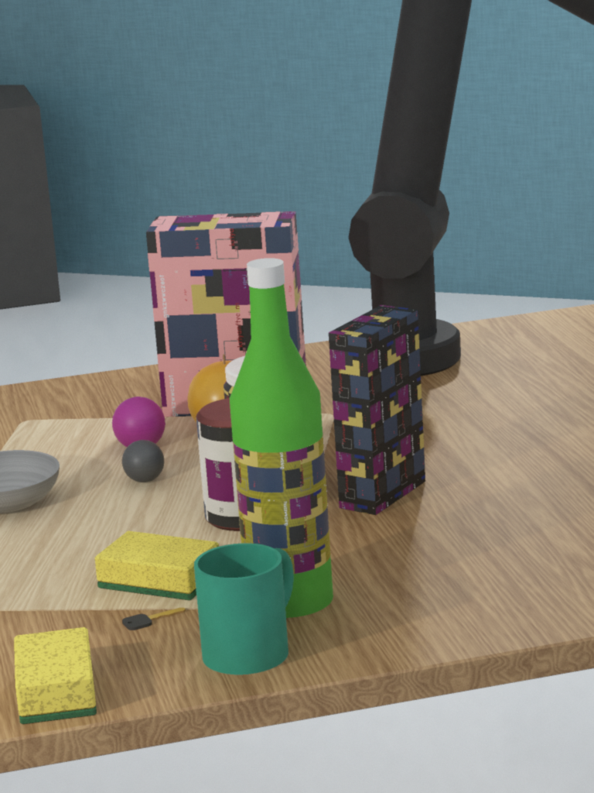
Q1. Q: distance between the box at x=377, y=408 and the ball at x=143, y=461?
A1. around 0.26 m

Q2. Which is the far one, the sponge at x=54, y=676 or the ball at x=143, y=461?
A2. the ball

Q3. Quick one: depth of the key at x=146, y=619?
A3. around 1.70 m

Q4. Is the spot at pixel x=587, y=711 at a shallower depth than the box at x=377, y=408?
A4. no

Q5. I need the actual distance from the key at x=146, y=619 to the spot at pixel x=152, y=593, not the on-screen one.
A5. around 0.05 m

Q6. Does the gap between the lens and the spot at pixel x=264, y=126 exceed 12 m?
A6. no

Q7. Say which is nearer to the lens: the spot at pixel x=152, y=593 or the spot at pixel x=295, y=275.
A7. the spot at pixel x=152, y=593

